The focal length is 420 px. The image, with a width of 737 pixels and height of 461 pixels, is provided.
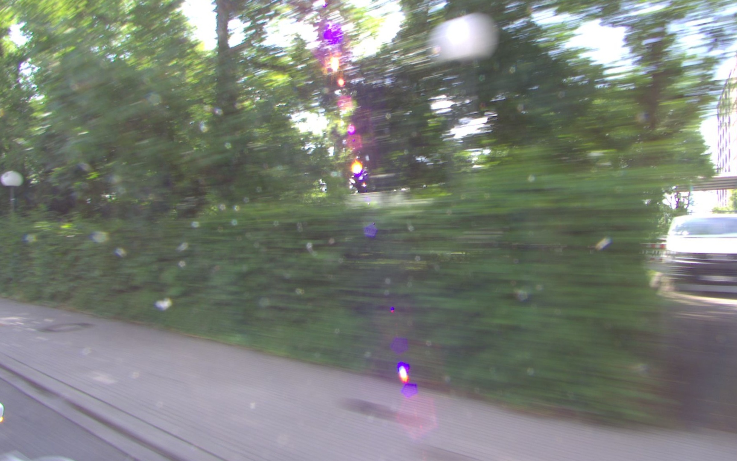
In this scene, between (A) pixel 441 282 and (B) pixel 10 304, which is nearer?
(A) pixel 441 282

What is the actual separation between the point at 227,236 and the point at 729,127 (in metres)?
11.5

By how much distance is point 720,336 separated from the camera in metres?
5.73

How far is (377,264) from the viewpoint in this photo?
15.4 ft

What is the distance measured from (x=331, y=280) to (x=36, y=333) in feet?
18.0

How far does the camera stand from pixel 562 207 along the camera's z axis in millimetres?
3433

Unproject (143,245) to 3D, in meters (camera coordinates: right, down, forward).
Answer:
(-4.47, 0.29, 8.38)

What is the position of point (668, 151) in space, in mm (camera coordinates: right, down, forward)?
(5148, -1314, 7168)

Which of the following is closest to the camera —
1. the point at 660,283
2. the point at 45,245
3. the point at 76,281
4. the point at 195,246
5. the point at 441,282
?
the point at 660,283

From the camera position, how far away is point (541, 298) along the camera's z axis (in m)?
3.61

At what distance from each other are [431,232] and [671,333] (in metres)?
4.40

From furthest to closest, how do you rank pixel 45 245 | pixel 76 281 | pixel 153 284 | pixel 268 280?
1. pixel 45 245
2. pixel 76 281
3. pixel 153 284
4. pixel 268 280

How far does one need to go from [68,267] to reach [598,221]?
11028 mm

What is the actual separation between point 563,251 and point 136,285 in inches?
325

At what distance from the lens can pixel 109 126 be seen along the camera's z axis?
6.70 m

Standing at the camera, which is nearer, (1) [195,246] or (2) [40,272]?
(1) [195,246]

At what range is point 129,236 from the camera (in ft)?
27.1

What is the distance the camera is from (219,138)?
706cm

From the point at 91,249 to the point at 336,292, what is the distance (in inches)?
272

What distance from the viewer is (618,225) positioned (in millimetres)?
3251

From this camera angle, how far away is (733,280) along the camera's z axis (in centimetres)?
931

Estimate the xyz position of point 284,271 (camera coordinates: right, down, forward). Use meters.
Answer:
(-1.13, 0.53, 5.67)

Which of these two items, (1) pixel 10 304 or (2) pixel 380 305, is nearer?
(2) pixel 380 305
